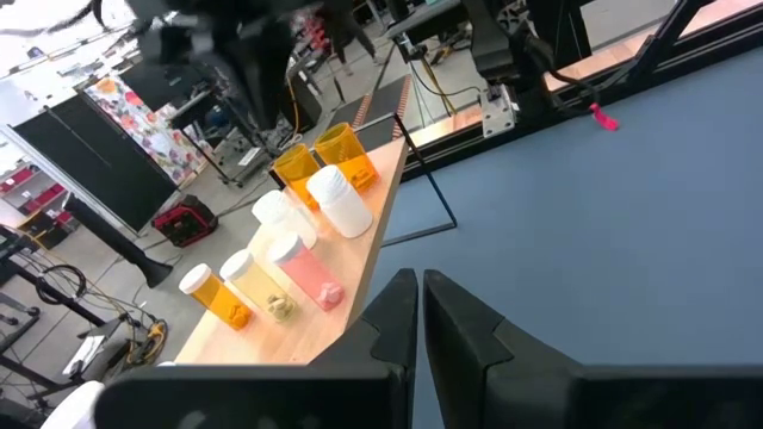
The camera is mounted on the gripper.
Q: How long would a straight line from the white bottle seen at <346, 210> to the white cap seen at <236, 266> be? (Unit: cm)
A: About 10.1 cm apart.
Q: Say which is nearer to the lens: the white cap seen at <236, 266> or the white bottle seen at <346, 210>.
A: The white cap is the nearer one.
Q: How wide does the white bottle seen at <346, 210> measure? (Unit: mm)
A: Around 33 mm, I'd say.
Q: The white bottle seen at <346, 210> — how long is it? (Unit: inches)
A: around 2.6 in
